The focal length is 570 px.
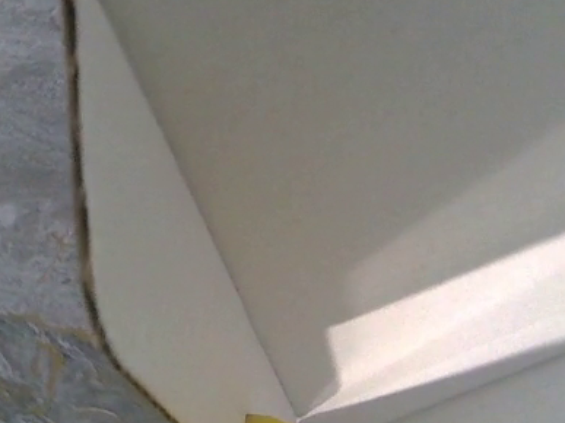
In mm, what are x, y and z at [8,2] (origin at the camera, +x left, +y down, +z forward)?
(126, -97, 256)

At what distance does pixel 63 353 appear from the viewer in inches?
7.40

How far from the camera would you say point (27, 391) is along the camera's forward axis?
184mm

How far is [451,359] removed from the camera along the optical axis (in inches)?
7.32

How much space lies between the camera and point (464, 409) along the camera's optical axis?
177mm

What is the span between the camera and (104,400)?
0.181m

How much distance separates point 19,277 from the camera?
0.201m

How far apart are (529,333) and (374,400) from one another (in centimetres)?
5.5

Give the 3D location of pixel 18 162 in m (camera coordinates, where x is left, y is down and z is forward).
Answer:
(0.105, -0.020, 0.220)

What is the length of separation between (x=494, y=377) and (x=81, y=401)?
0.435 ft

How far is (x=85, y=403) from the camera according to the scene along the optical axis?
181 millimetres

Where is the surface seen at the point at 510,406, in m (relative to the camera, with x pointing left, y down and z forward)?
(-0.069, 0.059, 0.177)

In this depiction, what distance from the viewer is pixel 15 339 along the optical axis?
0.191 metres

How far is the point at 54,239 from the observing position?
0.675 feet
